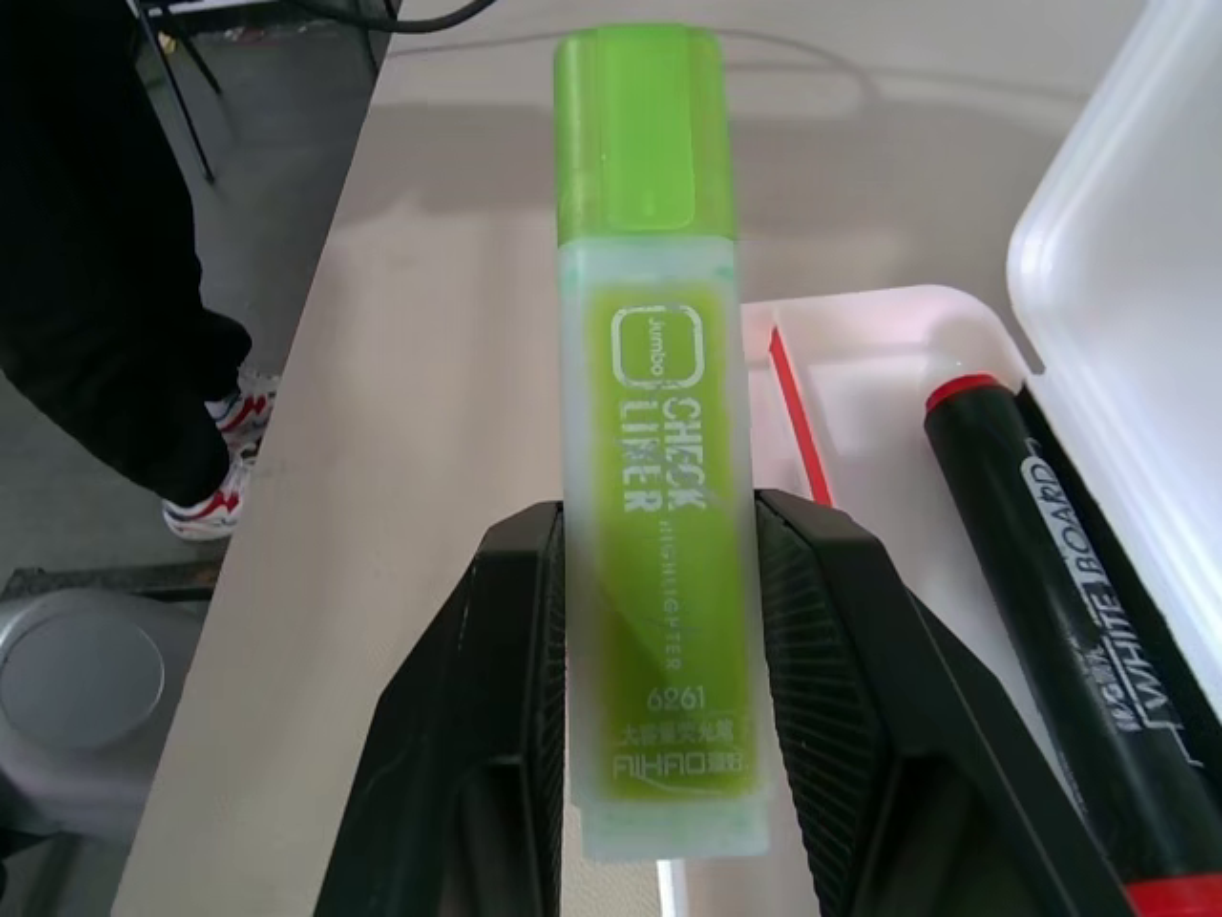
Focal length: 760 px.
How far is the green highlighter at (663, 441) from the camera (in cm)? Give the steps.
True span ≈ 2.2 cm
Edge pixels: (564, 446), (747, 438)
Span in pixels = √((747 - 564)² + (446 - 438)²) = 183 px
Depth = focal length × true span / span in pixels = 760 × 2.2 / 183 = 9.1 cm
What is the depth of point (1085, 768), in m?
0.128
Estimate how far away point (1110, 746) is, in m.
0.126
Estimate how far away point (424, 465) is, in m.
0.179
